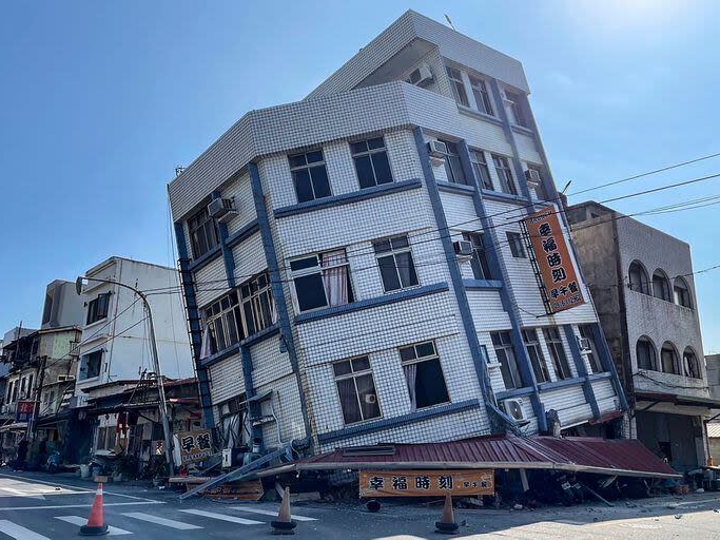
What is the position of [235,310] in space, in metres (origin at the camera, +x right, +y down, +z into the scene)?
(-3.99, 1.30, 18.77)

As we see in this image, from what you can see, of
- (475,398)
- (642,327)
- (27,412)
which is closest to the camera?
(475,398)

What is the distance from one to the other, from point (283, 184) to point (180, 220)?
5.79 metres

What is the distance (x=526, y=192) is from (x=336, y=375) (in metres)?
9.52

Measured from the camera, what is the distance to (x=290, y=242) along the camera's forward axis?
639 inches

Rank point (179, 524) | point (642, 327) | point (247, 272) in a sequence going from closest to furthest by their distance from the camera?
point (179, 524) → point (247, 272) → point (642, 327)

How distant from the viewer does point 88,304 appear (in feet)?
116

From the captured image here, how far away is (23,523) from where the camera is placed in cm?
1011

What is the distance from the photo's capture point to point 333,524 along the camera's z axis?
418 inches

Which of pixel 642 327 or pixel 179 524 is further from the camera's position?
pixel 642 327

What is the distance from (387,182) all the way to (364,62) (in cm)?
640

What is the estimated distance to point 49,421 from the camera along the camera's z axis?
1379 inches

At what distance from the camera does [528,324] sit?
1731 cm

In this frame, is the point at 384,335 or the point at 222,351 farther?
the point at 222,351

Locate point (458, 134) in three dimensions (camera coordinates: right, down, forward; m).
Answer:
(3.09, -4.27, 18.22)

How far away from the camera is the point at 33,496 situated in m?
15.9

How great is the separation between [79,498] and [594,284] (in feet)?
60.7

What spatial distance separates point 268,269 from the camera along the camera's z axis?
53.9 feet

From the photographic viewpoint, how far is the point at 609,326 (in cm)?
2120

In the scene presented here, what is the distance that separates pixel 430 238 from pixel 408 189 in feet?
5.22

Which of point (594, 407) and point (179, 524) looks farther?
point (594, 407)

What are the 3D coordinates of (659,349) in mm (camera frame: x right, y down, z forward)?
(11797, 3134, 22586)

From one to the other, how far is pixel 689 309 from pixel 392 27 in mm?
18139
